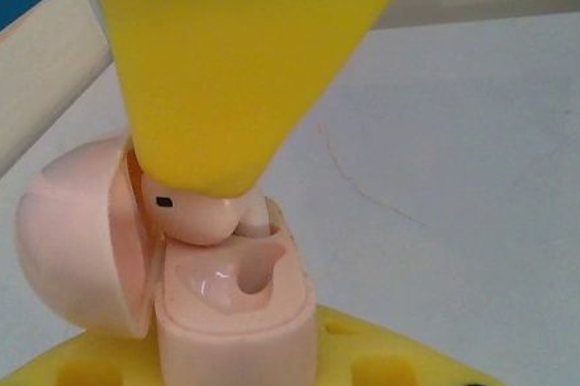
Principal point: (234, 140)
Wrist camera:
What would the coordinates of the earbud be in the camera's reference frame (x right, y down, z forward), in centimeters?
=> (-0.5, 1.0, 6.9)
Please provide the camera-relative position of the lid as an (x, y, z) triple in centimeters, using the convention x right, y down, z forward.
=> (-1.8, 1.4, 6.3)
